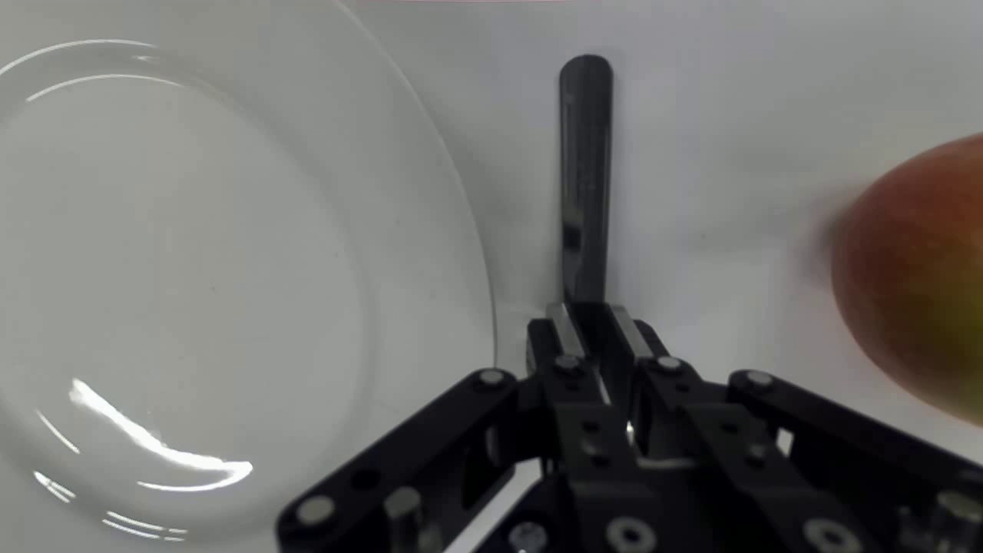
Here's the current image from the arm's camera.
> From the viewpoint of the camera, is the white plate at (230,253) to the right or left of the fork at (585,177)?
Left
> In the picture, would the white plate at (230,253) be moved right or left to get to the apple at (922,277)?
Right
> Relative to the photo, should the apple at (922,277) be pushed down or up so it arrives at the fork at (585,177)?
Up
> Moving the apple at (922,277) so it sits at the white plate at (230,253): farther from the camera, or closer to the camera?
Farther
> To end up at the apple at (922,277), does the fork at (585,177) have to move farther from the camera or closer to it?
Closer
